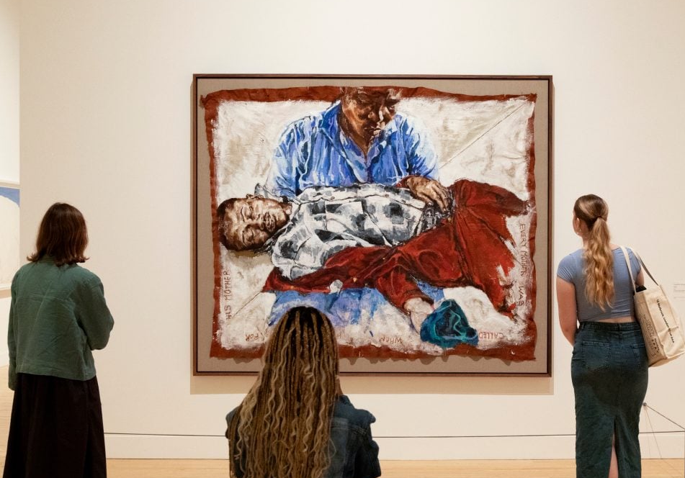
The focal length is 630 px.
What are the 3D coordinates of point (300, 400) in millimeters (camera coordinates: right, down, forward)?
(-122, 474, 1835)

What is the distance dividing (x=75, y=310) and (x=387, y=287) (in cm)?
206

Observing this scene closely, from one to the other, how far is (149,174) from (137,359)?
1.29 metres

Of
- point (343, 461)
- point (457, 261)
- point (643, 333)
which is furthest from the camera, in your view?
point (457, 261)

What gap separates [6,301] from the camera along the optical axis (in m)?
8.45

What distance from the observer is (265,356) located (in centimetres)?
193

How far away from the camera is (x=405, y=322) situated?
4258 millimetres

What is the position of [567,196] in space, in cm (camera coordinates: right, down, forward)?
(155, -29, 432)

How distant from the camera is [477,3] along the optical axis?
4.31 m

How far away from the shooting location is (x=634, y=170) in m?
4.32

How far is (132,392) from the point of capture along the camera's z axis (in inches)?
172

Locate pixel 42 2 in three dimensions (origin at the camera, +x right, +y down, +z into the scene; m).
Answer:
(-2.08, -1.64, 4.34)

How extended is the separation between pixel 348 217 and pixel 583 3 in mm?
2197

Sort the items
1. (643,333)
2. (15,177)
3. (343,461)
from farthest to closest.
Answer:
1. (15,177)
2. (643,333)
3. (343,461)

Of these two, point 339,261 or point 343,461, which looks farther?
point 339,261

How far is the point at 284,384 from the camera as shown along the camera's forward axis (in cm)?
185

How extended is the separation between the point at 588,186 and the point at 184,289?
2.89m

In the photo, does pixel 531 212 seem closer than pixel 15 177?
Yes

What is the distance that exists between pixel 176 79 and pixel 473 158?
2.12 m

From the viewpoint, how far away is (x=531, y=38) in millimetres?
4312

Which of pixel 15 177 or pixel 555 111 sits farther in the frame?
pixel 15 177

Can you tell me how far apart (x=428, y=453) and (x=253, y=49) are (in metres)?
3.04

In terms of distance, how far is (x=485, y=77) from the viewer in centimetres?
426
